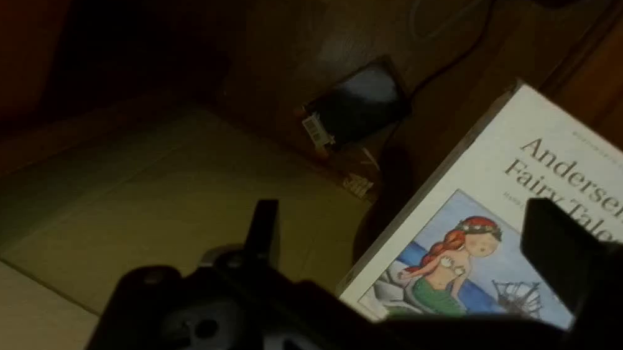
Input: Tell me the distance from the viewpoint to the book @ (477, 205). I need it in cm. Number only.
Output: 28.3
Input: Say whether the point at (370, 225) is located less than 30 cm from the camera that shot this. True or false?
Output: False
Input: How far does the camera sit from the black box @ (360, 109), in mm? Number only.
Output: 816
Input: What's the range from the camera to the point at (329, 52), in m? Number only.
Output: 0.806
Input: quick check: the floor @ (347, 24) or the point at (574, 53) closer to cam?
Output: point at (574, 53)
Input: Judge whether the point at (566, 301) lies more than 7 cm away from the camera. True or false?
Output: True
